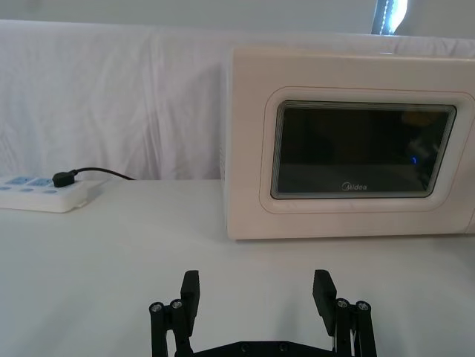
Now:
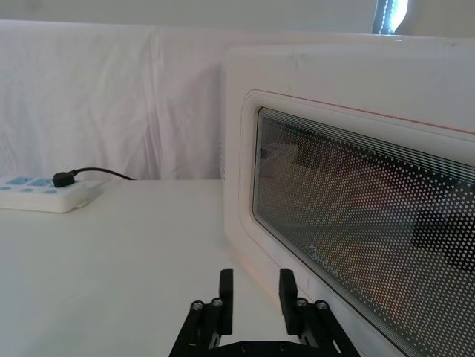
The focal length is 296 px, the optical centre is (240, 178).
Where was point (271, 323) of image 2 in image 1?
[270, 322]
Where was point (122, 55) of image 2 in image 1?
[121, 55]
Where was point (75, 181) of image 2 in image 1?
[75, 181]
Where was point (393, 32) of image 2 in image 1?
[393, 32]
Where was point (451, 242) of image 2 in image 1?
moved
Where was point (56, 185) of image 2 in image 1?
[55, 185]
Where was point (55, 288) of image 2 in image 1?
[55, 287]
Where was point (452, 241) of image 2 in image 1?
moved
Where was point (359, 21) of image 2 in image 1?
[359, 21]
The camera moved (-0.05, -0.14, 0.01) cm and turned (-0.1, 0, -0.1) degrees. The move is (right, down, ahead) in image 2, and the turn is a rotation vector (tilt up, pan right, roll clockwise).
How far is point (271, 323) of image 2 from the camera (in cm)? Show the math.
Match in image 1: (270, 322)
Lens distortion: small
Corrected for the turn = (270, 322) rotated by (0.1, 0, 0.1) degrees = (270, 321)
Disparity in y = 321 − 323 = -2 px, too small to triangulate
Estimated depth ≈ 28.5 cm
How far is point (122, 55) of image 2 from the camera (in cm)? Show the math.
Match in image 1: (121, 55)
Lens distortion: small
Corrected for the turn = (121, 55) rotated by (0.1, 0, 0.1) degrees = (121, 54)
Disparity in x = 121 − 122 = -1 px, too small to triangulate
Estimated depth ≈ 58.7 cm
